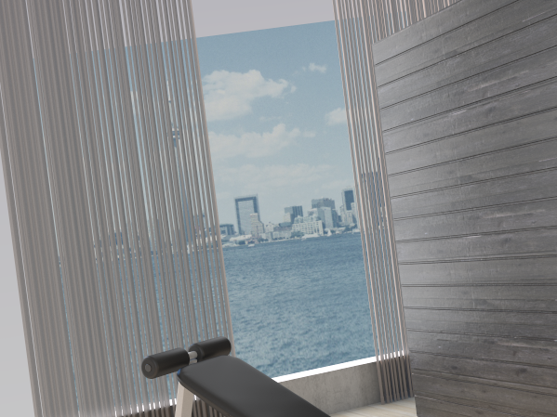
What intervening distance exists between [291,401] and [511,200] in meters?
1.50

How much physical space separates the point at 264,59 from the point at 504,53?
31.1 m

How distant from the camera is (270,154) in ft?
112

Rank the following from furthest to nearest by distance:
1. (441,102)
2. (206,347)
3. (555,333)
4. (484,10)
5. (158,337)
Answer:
1. (158,337)
2. (441,102)
3. (484,10)
4. (555,333)
5. (206,347)

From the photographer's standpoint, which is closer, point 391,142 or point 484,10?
point 484,10

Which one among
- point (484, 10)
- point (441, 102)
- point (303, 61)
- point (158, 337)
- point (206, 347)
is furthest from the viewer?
point (303, 61)

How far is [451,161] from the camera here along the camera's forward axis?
4.15 meters

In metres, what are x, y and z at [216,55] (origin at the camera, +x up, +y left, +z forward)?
(6.28, 2.53, 34.44)

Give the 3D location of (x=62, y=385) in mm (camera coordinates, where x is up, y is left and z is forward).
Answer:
(-913, 1104, 4278)

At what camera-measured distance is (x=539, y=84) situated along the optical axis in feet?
11.6

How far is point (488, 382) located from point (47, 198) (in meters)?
2.43

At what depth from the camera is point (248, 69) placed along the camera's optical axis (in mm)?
34320

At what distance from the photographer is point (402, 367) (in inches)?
203

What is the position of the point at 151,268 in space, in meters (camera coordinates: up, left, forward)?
(-0.33, 0.69, 4.54)

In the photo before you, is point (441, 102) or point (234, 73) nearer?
point (441, 102)

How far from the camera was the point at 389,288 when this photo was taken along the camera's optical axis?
516cm

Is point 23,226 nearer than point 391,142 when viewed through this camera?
Yes

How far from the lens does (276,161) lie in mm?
34101

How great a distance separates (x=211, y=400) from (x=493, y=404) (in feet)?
5.84

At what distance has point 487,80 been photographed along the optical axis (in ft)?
12.6

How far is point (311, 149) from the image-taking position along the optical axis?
34.0 m

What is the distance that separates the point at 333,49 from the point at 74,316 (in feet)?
101

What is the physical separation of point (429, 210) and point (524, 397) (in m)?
1.10
